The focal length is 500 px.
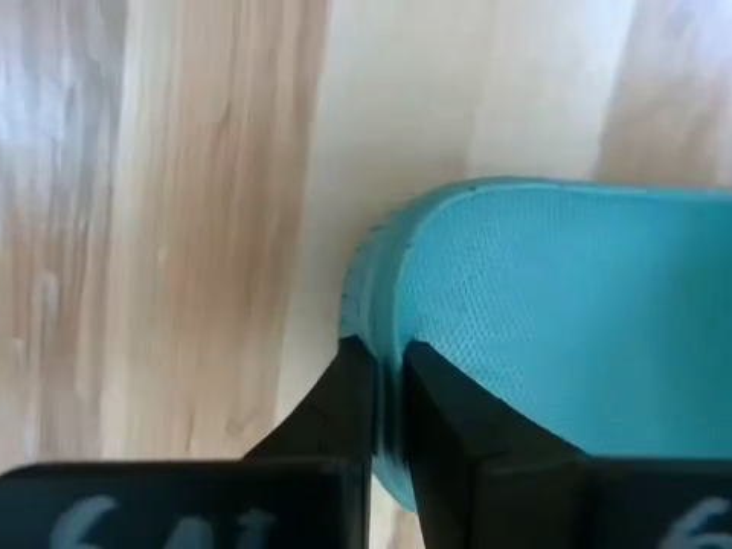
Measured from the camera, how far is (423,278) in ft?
0.406

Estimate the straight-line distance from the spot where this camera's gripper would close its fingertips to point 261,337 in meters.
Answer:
0.040

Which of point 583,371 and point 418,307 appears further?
point 583,371

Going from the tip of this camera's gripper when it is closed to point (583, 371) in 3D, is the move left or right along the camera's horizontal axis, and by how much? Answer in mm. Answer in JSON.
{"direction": "right", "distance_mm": 63}

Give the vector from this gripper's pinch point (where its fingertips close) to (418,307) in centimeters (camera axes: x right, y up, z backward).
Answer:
(0.8, 1.2, -1.5)

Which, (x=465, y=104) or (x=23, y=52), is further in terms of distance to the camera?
(x=465, y=104)

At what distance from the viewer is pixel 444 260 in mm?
127

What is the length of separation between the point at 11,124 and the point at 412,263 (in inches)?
3.68

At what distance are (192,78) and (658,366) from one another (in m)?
0.168

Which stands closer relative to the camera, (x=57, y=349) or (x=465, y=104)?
(x=57, y=349)

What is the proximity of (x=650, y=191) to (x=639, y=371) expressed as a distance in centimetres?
5.9

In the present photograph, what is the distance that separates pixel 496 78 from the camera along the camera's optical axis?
0.137 metres

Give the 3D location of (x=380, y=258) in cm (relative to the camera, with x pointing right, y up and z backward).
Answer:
(0.3, 0.4, -12.0)

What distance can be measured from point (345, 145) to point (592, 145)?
78mm

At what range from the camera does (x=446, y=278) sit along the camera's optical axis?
12.9 cm

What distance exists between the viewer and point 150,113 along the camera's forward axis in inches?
4.35

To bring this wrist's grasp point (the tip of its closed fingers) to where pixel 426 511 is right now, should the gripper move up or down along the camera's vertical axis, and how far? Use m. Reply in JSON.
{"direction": "down", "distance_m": 0.018}

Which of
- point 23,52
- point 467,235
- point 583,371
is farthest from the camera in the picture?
point 583,371

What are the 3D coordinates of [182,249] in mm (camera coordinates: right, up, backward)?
(-45, 6, -119)

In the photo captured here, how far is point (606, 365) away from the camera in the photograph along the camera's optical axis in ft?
0.528

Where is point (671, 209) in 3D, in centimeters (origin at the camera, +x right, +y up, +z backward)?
(9.5, 2.0, -15.7)

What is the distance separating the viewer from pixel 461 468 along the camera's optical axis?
0.063m

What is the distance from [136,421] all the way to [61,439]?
0.059ft

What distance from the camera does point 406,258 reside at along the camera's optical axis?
11.7cm

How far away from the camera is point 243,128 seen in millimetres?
118

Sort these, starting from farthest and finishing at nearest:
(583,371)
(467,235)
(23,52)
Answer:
(583,371)
(467,235)
(23,52)
